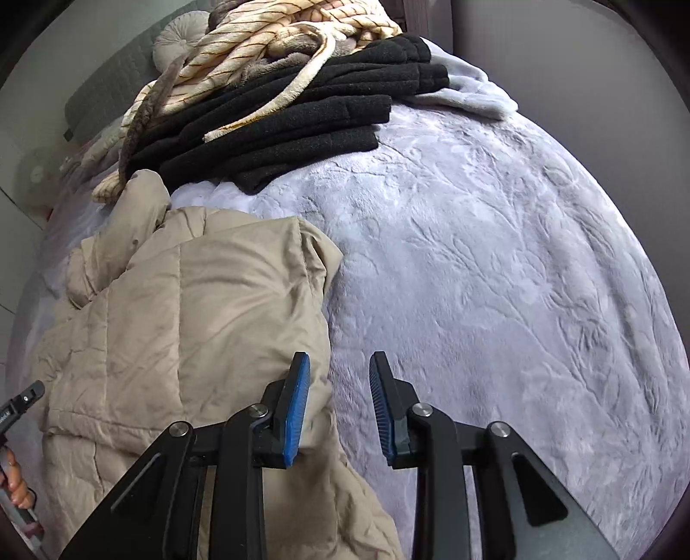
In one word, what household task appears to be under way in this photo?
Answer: Folding
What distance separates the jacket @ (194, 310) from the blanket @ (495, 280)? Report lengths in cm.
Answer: 19.4 centimeters.
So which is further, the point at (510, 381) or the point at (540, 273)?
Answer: The point at (540, 273).
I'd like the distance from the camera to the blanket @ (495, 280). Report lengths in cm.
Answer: 15.6 centimeters.
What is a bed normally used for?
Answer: Sleeping and resting.
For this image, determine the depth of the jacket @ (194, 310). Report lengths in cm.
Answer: 14.5 centimeters.
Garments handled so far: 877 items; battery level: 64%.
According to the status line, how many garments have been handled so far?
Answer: A total of 877 items have been handled so far.
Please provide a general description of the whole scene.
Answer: A beige padded garment lies on a bed covered with a pale, embossed fabric, and the two jaws of a gripper extend over it from the lower edge. Behind it is a pile of black fabric items with cream striped and brownish fabric on top. Part of another device and a person's fingers are visible at the left edge.
